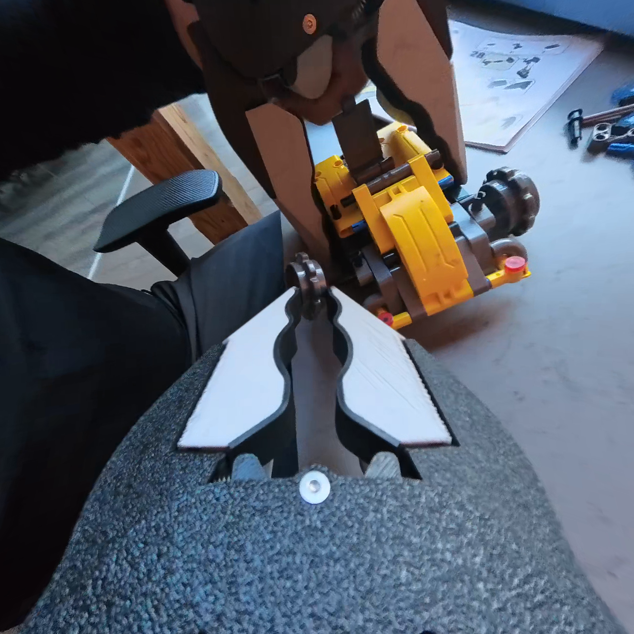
- If you measured straight from pixel column 42, row 134 to the dark grey wheel hub at column 306, row 283 with a ruler, what would you get?
- 0.293 m
- depth of pixel column 42, row 134
- 0.236 m
- quick q: the dark grey wheel hub at column 306, row 283 under 0.2 m from the cam? Write 1 for yes and 0 for no.
- 1
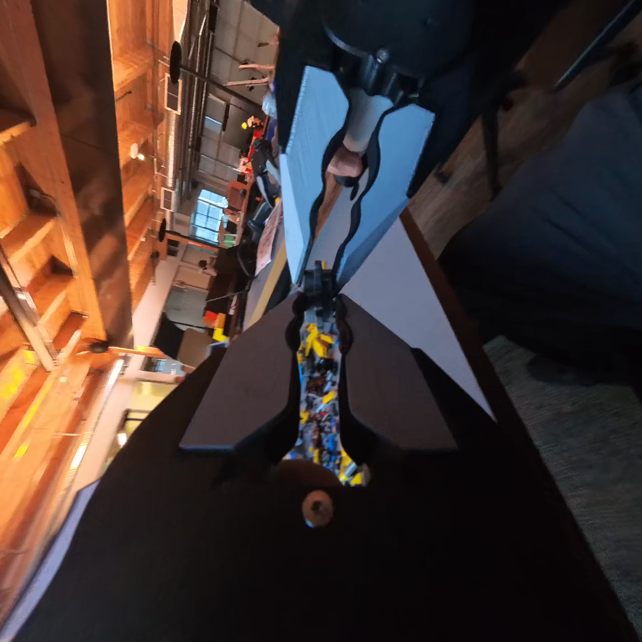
- If you measured straight from the dark chair at column 555, row 225 to the white table at column 392, row 278 with a ruler, what would you get?
- 0.170 m
- depth of the dark chair at column 555, row 225
- 0.276 m
- quick q: the white table at column 392, row 278 under 0.5 m from the cam? Write 1 for yes and 0 for no.
- 1
